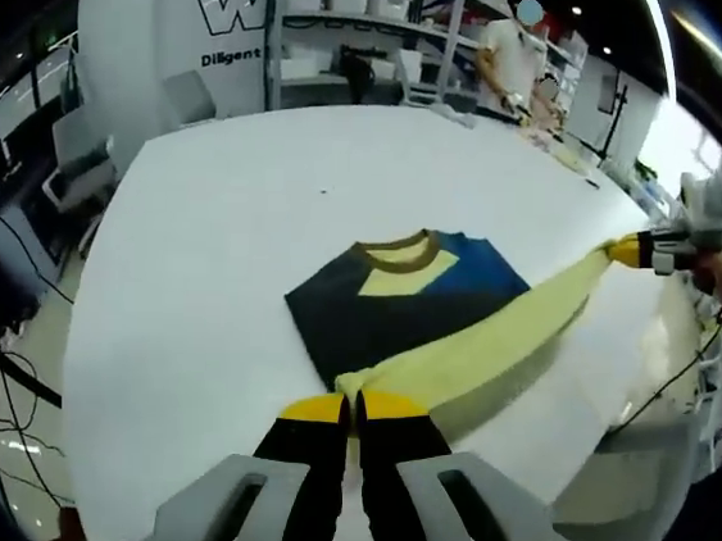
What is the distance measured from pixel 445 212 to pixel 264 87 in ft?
7.848

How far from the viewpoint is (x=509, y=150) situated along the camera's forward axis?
0.854 m

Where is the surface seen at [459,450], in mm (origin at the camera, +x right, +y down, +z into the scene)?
(101, 181, 218)

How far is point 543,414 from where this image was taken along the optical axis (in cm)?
24.2

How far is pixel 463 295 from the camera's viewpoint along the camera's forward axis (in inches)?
13.74

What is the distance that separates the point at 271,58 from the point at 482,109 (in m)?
1.789

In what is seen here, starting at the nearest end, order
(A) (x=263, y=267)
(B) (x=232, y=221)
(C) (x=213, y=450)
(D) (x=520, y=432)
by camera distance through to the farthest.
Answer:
(C) (x=213, y=450) < (D) (x=520, y=432) < (A) (x=263, y=267) < (B) (x=232, y=221)

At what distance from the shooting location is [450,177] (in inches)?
23.16

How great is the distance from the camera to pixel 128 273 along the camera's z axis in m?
0.305

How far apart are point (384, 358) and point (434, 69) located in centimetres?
296.3

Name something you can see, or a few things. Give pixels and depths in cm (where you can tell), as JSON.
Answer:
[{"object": "shelves", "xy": [362, 28]}, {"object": "person", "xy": [511, 58]}, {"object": "white table", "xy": [219, 246], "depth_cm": 36.4}]

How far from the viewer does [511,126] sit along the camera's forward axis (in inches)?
47.81

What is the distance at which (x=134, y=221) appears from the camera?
0.381m

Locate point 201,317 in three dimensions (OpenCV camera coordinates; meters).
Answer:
(-0.191, 0.057, 0.285)

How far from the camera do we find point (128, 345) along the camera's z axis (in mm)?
237

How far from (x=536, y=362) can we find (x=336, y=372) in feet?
0.853

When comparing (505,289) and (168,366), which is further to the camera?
(505,289)

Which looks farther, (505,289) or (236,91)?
(236,91)
